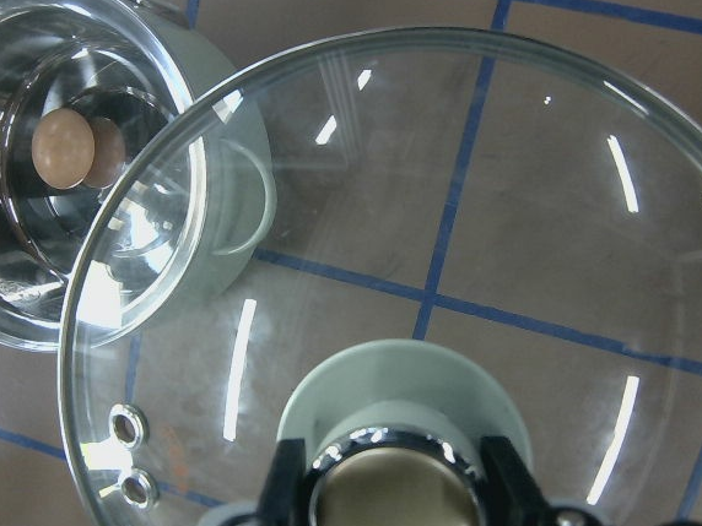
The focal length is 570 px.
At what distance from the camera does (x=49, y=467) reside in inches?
21.51

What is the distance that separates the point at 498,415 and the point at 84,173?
0.363 m

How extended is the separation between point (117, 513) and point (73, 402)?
43 millimetres

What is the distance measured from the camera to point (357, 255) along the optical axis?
0.418 m

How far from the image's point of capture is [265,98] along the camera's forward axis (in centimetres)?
19.1

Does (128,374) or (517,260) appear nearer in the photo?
(128,374)

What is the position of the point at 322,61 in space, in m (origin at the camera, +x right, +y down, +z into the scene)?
(-0.009, -0.065, 0.183)

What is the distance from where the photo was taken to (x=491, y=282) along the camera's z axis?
1.423 ft

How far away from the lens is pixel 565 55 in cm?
17.1

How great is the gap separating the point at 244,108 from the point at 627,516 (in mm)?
402

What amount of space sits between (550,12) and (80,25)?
12.97 inches

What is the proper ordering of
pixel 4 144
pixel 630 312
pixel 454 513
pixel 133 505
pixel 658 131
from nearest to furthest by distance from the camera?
pixel 454 513 → pixel 658 131 → pixel 133 505 → pixel 630 312 → pixel 4 144

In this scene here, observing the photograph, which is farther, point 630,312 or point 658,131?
point 630,312

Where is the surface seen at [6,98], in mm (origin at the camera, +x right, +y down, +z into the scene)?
(-264, -126, 433)

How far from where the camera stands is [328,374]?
0.152 meters

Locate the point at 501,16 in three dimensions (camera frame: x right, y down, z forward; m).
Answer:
(0.111, -0.182, 0.416)

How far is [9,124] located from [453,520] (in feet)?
1.516

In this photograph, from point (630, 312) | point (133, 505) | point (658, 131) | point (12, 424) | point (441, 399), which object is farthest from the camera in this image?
point (12, 424)

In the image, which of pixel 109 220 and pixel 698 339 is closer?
pixel 109 220

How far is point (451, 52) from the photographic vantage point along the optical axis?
18.0 cm

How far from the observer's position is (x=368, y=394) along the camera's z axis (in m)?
0.150

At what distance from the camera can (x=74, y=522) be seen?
550 millimetres

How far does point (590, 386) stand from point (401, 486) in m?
0.355
